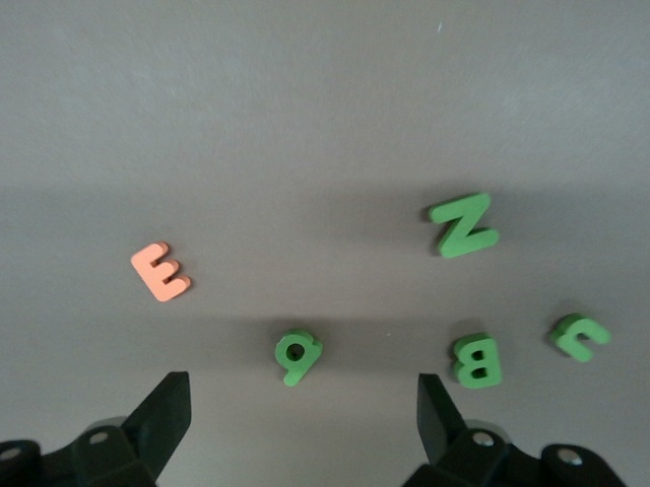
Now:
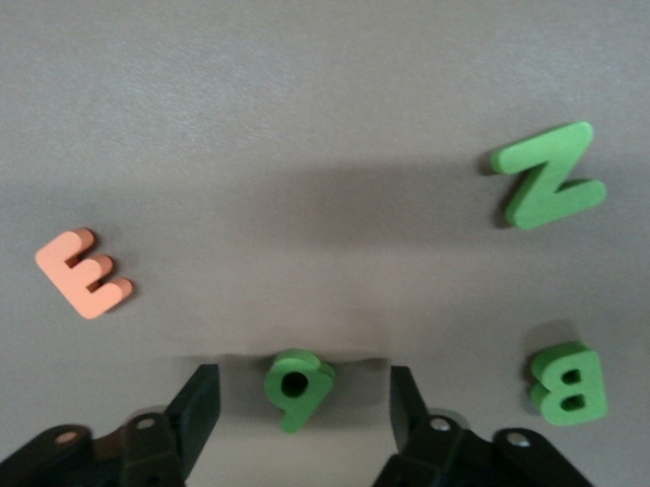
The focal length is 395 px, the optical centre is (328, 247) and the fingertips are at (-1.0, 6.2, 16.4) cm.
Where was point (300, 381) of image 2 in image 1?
[299, 350]
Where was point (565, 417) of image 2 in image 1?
[473, 382]
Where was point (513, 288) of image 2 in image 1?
[442, 296]
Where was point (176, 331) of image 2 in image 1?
[217, 312]
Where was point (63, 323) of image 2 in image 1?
[144, 304]
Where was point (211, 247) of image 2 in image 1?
[246, 257]
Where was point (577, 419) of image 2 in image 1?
[481, 384]
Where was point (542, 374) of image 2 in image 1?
[459, 353]
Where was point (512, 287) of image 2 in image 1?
[441, 295]
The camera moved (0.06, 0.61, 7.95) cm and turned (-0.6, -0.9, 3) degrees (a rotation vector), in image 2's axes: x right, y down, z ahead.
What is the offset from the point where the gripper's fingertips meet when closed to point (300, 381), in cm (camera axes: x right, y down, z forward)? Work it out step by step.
Match in image 1: (299, 350)
Lens distortion: small
Corrected for the turn = (299, 350) rotated by (0.6, 0.9, -3) degrees = (311, 347)
Disparity in y = 347 - 381 = -34 px
Pixels from centre = 347 - 247 = 100 px
Depth = (focal length × move down - pixels from centre × move ahead) / disparity = (395 × 0.61 - 100 × 7.95) / (-34) = (240.95 - 795) / (-34) = -554.05 / (-34) = 16.3 cm
Right of the camera = (x - centre x) × depth / focal length = (300 - 328) × 16.3 / 395 = -1.2 cm
Down from the camera = (y - centre y) × depth / focal length = (381 - 247) × 16.3 / 395 = 5.5 cm
From the fingertips = (right, down, depth) - fingertips = (-1.2, 5.5, 16.3) - (-1.0, 6.2, 16.4) = (-0.2, -0.7, -0.1) cm
Between the fingers? yes
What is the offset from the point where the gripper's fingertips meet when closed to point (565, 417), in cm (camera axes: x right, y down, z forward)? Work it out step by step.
Match in image 1: (473, 382)
Lens distortion: small
Corrected for the turn = (473, 382) rotated by (0.6, 0.9, -3) degrees = (486, 370)
Disparity in x = 486 - 565 = -79 px
Pixels from centre = 486 - 328 = 158 px
Depth = (focal length × move right - pixels from centre × move ahead) / disparity = (395 × 0.06 - 158 × 7.95) / (-79) = (23.7 - 1256.1) / (-79) = -1232.4 / (-79) = 15.6 cm
Right of the camera = (x - centre x) × depth / focal length = (565 - 328) × 15.6 / 395 = 9.4 cm
Down from the camera = (y - centre y) × depth / focal length = (417 - 247) × 15.6 / 395 = 6.7 cm
From the fingertips = (right, down, depth) - fingertips = (9.4, 6.7, 15.6) - (-1.0, 6.2, 16.4) = (10.4, 0.5, -0.8) cm
Between the fingers? no
